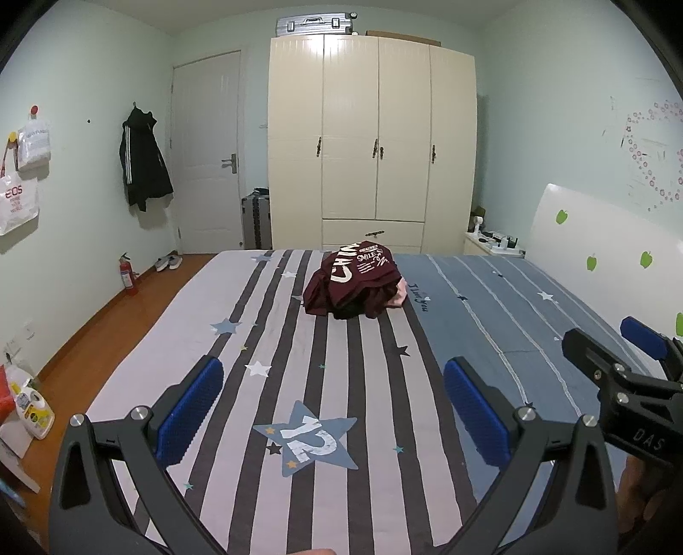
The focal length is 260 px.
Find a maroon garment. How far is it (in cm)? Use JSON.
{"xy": [357, 280], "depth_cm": 83.9}
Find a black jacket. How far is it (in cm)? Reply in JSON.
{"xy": [145, 174], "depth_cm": 172.9}
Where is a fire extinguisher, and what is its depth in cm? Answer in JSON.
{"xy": [124, 263], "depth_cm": 167.8}
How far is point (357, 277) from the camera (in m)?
0.847
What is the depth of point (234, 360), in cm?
66.3
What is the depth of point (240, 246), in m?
2.594
